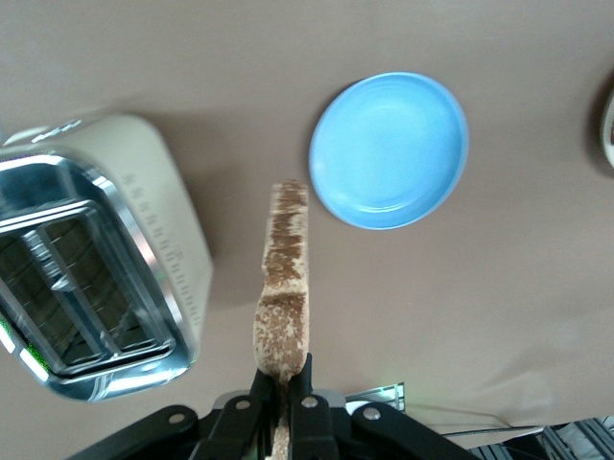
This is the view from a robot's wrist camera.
**Do you know how wide the blue plate is? Measure in inches. Round it.**
8 inches

**How far off is the slice from whoever took this picture? Measure in inches. Round it.**
6 inches

**Tell me the distance from the viewpoint to the blue plate. Measure in inches. Round it.**
19 inches

